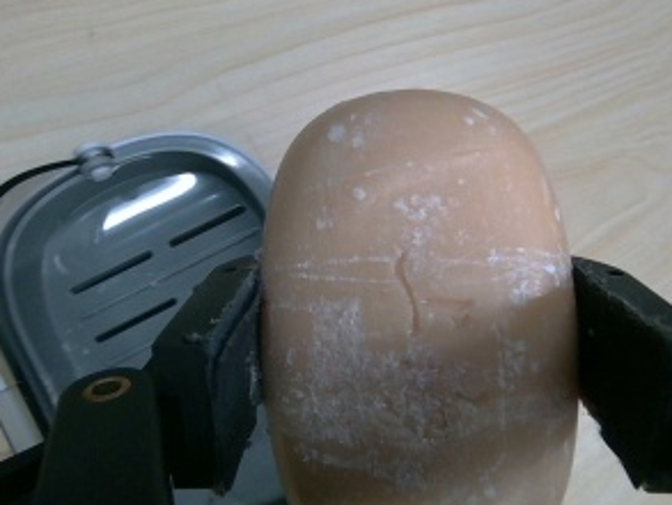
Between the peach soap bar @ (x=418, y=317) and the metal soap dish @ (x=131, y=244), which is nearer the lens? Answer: peach soap bar
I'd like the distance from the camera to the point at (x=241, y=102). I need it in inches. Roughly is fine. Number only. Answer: 9
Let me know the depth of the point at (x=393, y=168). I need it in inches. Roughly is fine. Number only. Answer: 3
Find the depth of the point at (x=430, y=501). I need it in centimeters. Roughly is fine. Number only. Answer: 7
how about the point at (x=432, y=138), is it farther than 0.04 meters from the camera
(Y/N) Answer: Y
